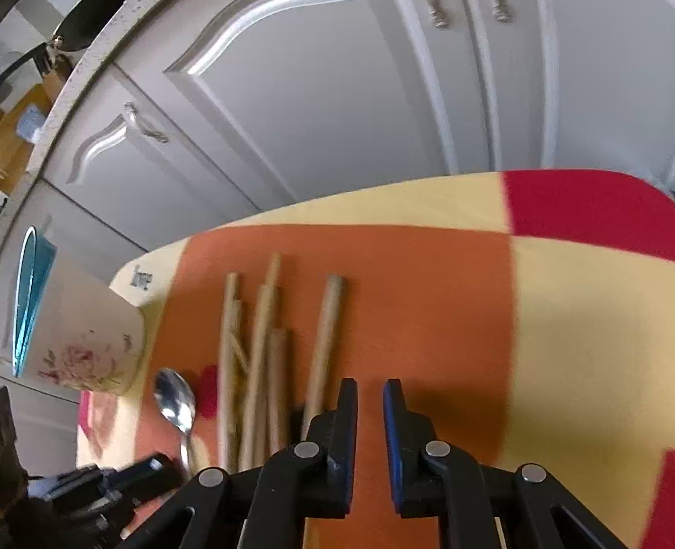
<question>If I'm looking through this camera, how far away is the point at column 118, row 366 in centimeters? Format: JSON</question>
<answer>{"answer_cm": 21.2}</answer>
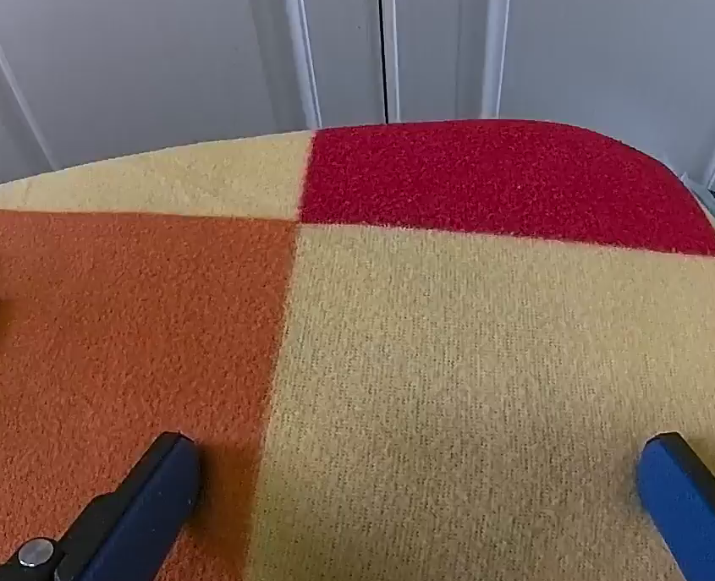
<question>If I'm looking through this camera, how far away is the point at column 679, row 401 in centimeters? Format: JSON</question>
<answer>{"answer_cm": 10.7}</answer>
